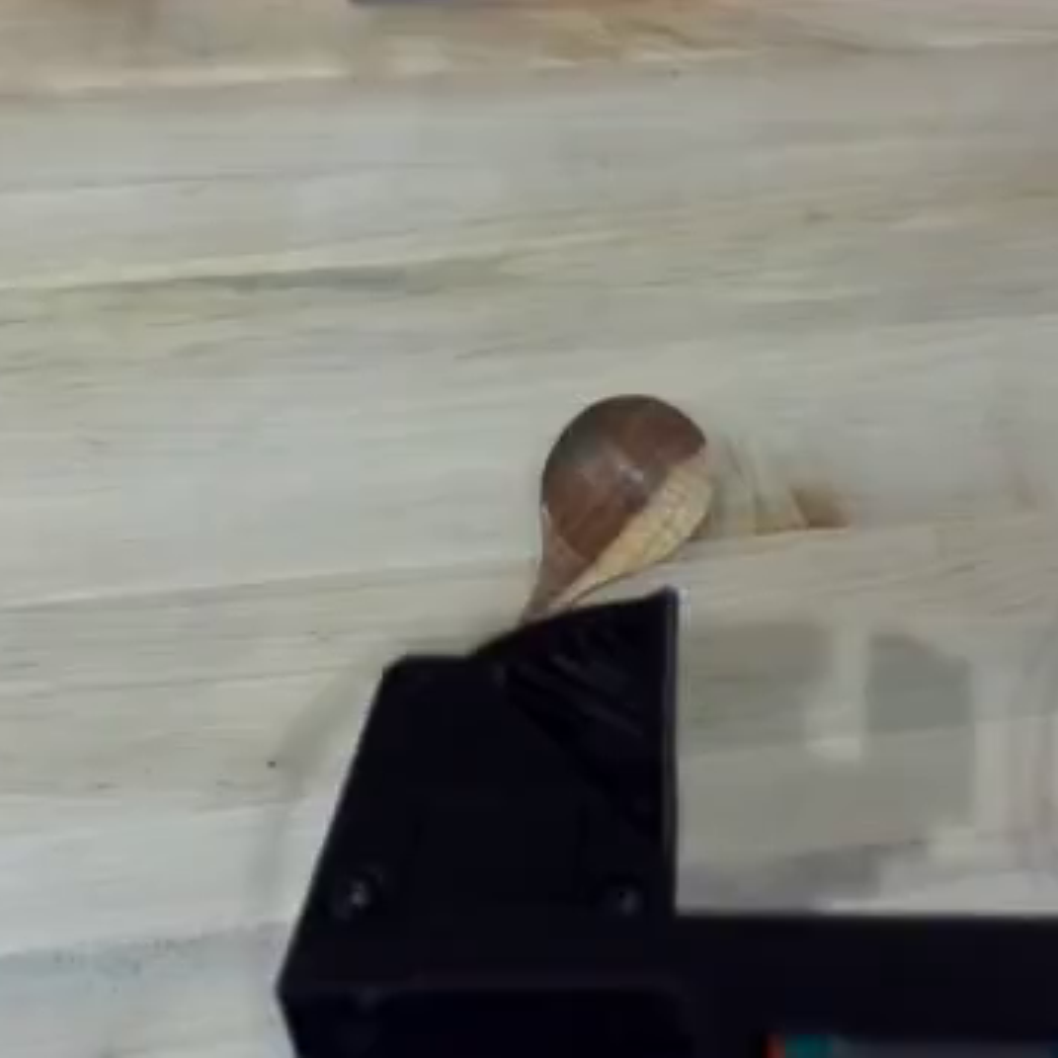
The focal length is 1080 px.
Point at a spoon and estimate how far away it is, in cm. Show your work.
Location: (626, 484)
Opposite edges: (545, 503), (697, 525)
Size in the image = sqrt((697 - 545)^2 + (525 - 503)^2) = 154 px
Physical size ≈ 6.6 cm
Distance from the camera = focal length * physical size / size in the image = 1080 * 6.6 / 154 = 46.3 cm
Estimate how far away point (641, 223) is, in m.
0.496
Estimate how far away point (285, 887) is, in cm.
44.0
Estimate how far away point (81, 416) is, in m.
0.462
